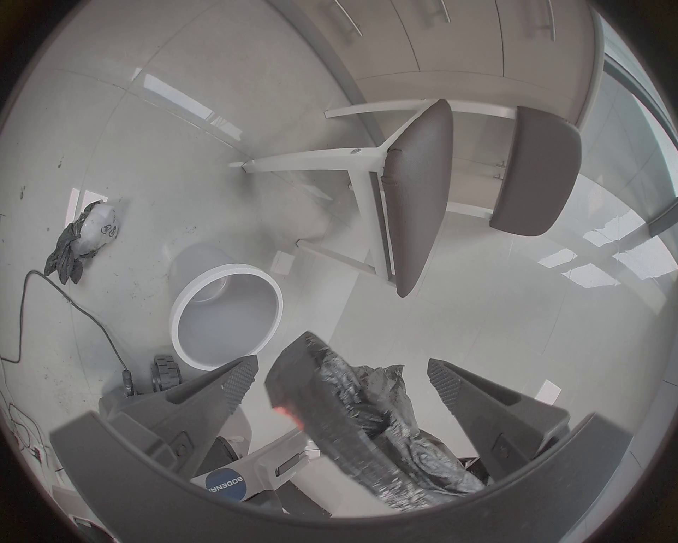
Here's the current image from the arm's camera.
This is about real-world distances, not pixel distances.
### How much distance lies between point (x=413, y=279) and point (x=225, y=338), point to point?
That's roughly 18.5in.

### Give an estimate of the distance between point (x=456, y=287) and point (x=364, y=250).
I get 23.1in.

### Estimate depth: point (x=186, y=375).
16.9in.

